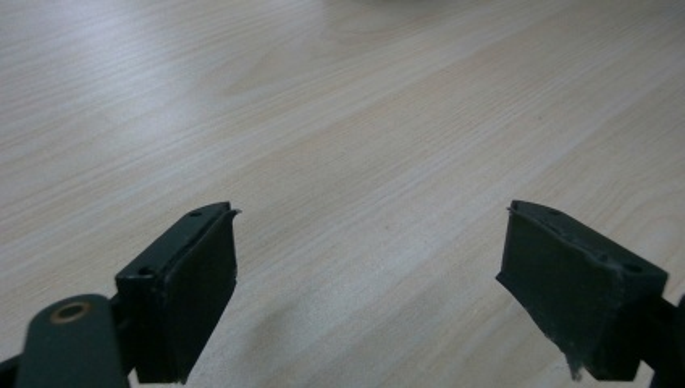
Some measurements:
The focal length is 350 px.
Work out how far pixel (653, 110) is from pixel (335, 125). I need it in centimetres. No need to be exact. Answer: 16 centimetres
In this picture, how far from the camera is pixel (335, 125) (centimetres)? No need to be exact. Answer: 17 centimetres
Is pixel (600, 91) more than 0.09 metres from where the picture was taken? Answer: Yes
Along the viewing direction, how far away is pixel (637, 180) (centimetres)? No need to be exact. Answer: 15 centimetres
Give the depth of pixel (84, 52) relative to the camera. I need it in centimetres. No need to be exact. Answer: 21 centimetres
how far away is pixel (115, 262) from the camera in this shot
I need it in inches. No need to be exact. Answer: 5 inches
